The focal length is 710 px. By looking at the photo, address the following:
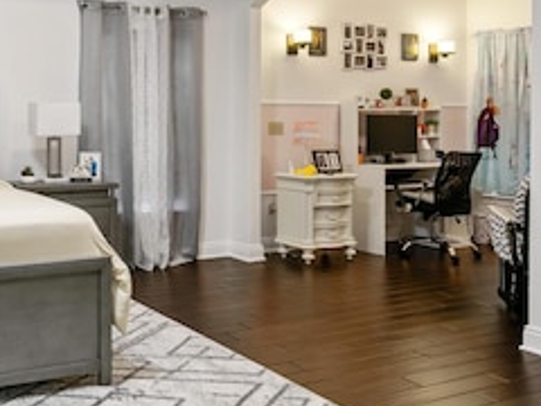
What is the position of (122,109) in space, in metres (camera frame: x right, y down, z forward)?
(-1.18, -0.75, 5.55)

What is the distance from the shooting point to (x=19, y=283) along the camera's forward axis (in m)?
3.01

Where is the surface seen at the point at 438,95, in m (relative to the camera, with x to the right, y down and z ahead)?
(1.73, -1.19, 8.19)

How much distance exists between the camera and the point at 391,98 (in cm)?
769

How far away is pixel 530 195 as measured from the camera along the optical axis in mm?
4376

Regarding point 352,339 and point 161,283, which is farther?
point 161,283

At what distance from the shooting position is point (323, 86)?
725cm

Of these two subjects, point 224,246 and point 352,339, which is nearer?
point 352,339

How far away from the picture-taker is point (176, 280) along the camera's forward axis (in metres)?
5.52

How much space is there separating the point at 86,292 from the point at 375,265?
3.74m

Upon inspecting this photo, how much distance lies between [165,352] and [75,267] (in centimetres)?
91

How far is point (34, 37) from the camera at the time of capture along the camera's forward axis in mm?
5148

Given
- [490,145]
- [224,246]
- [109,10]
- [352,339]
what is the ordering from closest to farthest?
1. [352,339]
2. [109,10]
3. [224,246]
4. [490,145]

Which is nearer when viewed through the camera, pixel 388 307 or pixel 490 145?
pixel 388 307

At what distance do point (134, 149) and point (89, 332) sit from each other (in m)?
2.65

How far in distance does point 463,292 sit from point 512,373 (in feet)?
5.74

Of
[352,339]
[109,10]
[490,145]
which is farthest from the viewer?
[490,145]

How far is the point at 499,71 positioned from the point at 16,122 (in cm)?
514

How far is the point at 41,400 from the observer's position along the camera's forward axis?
3132mm

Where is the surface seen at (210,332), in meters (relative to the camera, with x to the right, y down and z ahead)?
(-0.37, 0.75, 4.28)

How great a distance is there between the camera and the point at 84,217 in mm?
3292

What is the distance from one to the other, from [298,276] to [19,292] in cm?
320

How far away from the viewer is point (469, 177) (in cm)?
690
